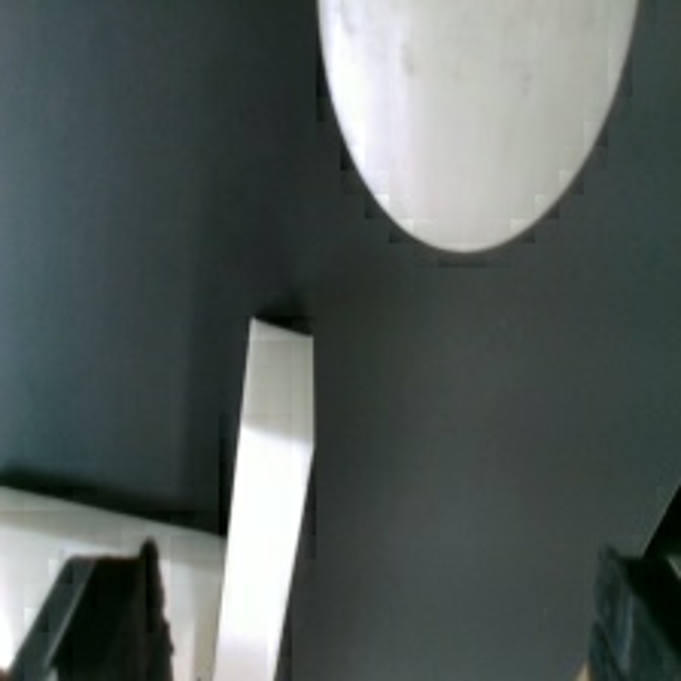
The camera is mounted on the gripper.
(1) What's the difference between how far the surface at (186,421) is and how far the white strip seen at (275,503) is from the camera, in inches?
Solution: 1.1
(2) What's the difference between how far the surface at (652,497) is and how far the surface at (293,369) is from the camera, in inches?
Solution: 1.9
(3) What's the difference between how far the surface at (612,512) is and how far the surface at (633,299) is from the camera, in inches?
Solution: 1.3
